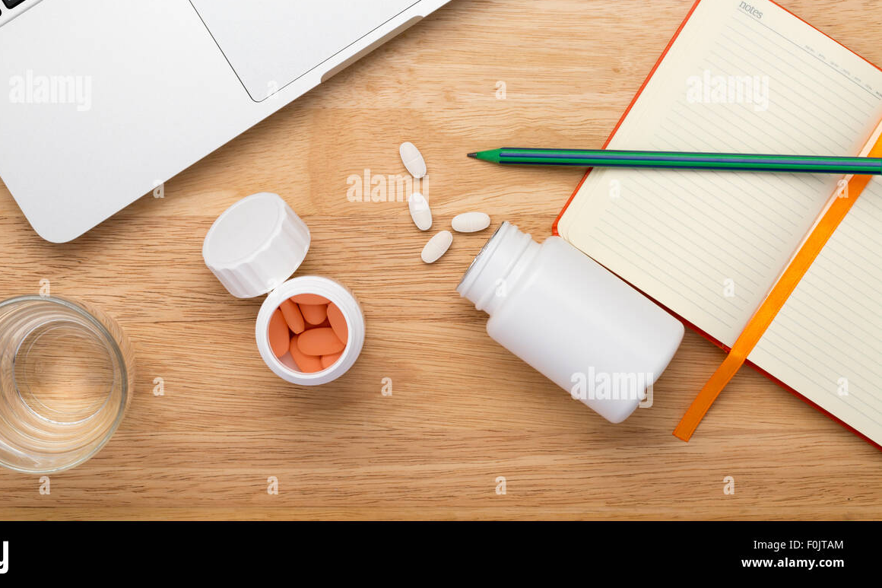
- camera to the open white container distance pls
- 37.0 centimetres
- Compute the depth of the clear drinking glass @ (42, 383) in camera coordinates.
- 40.0 centimetres
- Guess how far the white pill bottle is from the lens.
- 36.2 centimetres
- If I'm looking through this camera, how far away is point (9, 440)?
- 38.1 centimetres
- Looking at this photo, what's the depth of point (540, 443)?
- 39.3 centimetres
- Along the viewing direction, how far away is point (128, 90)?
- 36.8 centimetres
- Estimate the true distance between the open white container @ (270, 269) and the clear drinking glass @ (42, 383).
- 12.0 centimetres
